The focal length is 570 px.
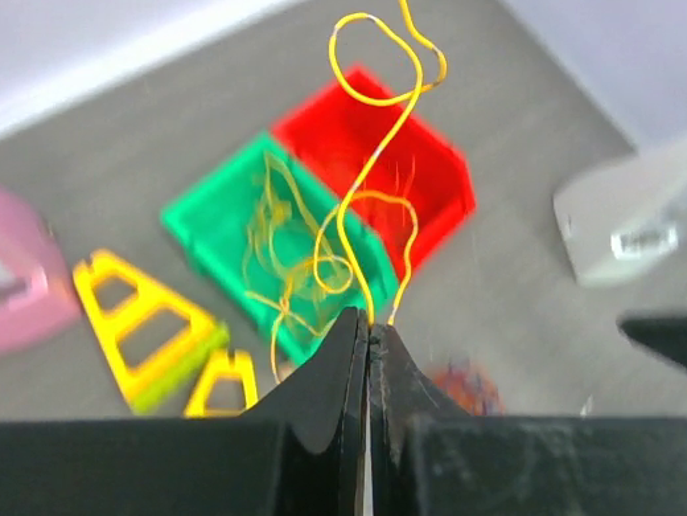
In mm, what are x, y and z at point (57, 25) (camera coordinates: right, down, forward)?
(-258, -210, 529)

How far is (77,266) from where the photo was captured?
1.717 ft

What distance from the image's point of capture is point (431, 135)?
0.536 meters

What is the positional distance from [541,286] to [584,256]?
55mm

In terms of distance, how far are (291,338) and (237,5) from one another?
38.0 cm

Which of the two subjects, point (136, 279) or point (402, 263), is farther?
point (402, 263)

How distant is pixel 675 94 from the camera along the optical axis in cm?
64.5

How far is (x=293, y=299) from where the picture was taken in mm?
535

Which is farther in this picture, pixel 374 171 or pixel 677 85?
pixel 677 85

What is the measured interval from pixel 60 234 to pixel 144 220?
0.073 metres

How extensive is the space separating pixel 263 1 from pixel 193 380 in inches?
16.74

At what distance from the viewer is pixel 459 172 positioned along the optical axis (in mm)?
540

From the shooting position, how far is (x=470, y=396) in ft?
1.757

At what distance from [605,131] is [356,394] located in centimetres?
68.1

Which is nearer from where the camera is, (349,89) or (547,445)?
(547,445)

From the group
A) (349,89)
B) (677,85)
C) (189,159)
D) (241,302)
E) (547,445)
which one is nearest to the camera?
(547,445)

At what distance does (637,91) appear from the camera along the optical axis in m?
0.683

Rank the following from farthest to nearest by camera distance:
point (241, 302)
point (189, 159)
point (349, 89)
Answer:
1. point (189, 159)
2. point (349, 89)
3. point (241, 302)

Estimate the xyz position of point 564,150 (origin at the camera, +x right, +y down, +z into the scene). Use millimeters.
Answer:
(259, -126, 651)

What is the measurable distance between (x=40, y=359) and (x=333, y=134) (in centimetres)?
33.5

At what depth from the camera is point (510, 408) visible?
538mm

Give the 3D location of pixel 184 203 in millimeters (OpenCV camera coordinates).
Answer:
(-130, -45, 478)

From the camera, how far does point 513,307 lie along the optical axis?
574mm
